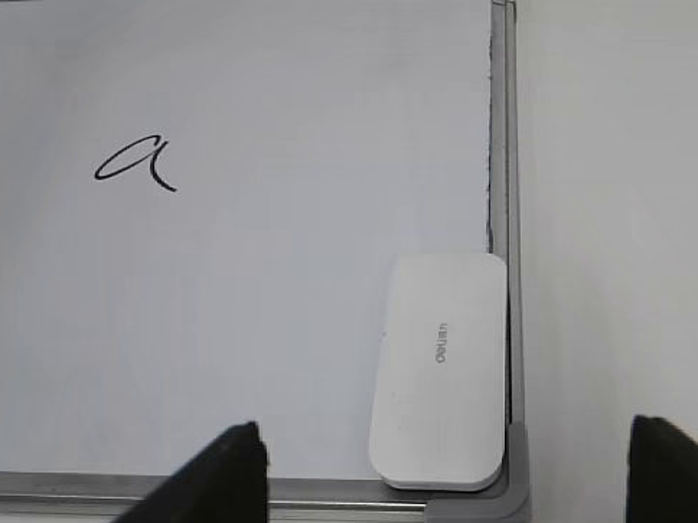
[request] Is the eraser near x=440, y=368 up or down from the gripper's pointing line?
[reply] You'd move down.
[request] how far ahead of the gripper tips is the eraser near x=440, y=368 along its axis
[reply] Estimated 0.193 m.
